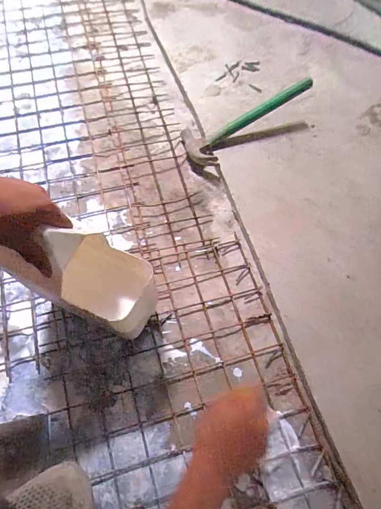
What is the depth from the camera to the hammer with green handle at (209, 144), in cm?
73.6
